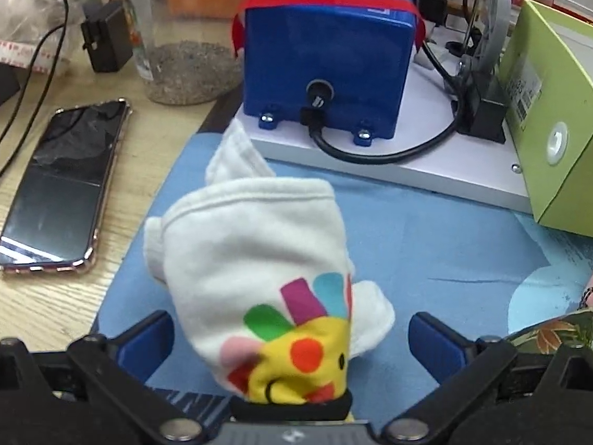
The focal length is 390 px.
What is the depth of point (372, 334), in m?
0.15
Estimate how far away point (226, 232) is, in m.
0.11
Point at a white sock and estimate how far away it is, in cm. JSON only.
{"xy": [254, 256], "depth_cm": 11.5}
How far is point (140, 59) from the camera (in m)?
0.27
